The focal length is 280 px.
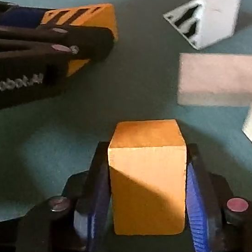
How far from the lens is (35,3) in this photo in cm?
21.1

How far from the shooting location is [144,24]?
18.4 cm

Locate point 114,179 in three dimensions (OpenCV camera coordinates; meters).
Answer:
(-0.005, 0.020, 0.106)

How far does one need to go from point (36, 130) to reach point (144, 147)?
0.235 ft

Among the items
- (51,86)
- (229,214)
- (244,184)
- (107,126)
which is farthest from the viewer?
(107,126)

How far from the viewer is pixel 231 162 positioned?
0.416 ft

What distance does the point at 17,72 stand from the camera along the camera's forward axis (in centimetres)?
8.3

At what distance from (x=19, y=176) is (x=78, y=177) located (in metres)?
0.051

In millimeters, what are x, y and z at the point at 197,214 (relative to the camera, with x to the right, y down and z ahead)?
(22, 28, 84)

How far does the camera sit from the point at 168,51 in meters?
0.168

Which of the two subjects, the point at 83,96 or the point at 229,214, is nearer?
the point at 229,214

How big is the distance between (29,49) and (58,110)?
0.065 metres

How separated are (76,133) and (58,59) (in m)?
0.056

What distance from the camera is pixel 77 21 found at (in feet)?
0.474

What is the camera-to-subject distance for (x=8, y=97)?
0.084 metres

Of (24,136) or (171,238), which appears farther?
(24,136)

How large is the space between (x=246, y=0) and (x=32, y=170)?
19.2 centimetres

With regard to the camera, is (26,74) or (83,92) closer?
(26,74)

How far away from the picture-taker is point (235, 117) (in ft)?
0.456

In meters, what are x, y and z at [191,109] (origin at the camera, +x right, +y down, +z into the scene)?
(0.034, -0.008, 0.145)

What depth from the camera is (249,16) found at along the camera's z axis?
180 millimetres

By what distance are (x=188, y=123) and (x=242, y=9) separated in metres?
0.110

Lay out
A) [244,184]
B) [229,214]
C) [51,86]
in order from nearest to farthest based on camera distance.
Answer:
[229,214] < [51,86] < [244,184]
